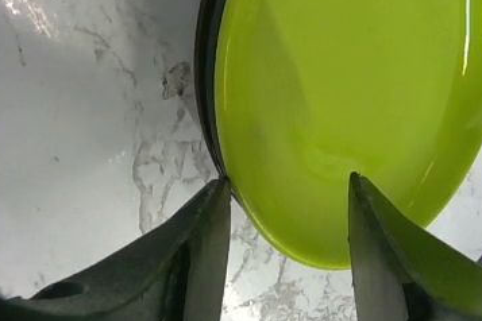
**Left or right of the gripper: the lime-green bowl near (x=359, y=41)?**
right

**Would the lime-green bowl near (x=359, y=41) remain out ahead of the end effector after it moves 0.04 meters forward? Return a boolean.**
true

